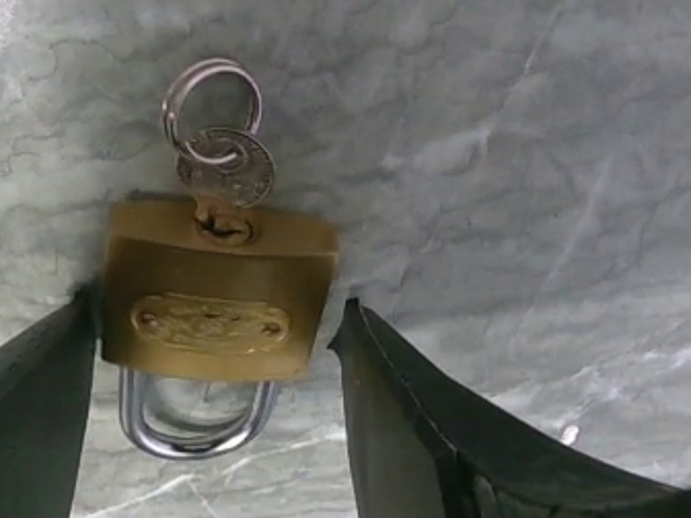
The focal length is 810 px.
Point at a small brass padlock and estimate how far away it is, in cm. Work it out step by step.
Location: (216, 282)
Edges: (107, 259), (336, 259)
Size in the image = 336 - 107 = 229 px
Physical size ≈ 3.7 cm
Distance from the camera = focal length · physical size / size in the image = 810 · 3.7 / 229 = 13.1 cm
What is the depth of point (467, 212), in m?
0.134
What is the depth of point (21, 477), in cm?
10.1
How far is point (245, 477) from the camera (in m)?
0.183
